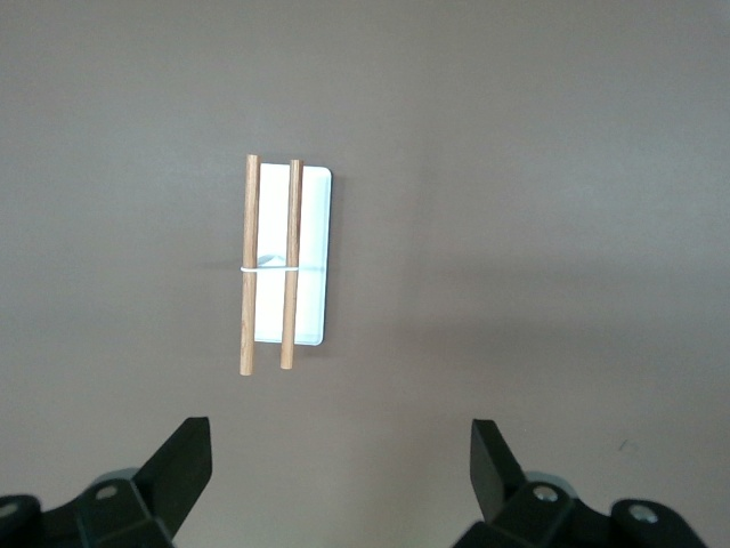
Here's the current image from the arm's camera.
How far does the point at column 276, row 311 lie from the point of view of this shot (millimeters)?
approx. 606 millimeters

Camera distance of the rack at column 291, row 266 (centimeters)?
approx. 50.9 centimeters

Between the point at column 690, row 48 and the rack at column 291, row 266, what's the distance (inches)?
approx. 22.9 inches

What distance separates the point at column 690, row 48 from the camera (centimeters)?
approx. 56.7 centimeters

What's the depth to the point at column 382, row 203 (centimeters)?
approx. 59.6 centimeters

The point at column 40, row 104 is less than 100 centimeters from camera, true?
yes

